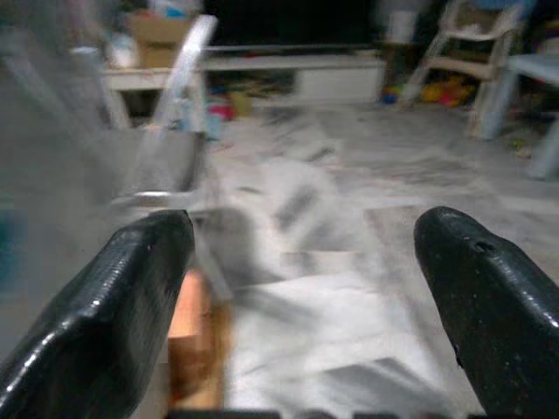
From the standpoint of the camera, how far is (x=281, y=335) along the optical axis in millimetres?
976

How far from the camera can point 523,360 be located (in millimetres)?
60

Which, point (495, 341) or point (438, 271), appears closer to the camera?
point (495, 341)

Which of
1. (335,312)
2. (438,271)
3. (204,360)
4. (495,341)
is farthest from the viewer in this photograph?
(335,312)

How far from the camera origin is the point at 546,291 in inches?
2.43

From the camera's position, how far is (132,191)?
80.3 centimetres

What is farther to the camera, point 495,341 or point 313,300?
point 313,300

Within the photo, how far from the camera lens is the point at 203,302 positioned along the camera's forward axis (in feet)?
2.844

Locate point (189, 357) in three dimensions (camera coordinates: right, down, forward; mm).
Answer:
(-210, 338, 813)

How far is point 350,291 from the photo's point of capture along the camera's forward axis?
1.106m

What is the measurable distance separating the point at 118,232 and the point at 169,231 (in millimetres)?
11

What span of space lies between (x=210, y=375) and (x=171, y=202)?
0.427 m

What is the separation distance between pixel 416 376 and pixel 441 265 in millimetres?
953

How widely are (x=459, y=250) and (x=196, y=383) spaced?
3.001 ft

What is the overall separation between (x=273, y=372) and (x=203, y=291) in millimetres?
270

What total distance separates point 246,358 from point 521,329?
0.947 metres

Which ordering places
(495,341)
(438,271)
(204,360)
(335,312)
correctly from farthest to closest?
(335,312), (204,360), (438,271), (495,341)

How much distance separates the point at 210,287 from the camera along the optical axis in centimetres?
104.1

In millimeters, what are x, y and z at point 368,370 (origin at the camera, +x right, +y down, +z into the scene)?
(222, 409, 903)

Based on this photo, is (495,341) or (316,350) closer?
(495,341)

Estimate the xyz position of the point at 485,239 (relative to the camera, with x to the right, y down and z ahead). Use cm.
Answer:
(4.4, 0.6, 7.6)

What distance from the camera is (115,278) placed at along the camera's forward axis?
0.062 meters

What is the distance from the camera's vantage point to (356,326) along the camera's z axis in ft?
3.299
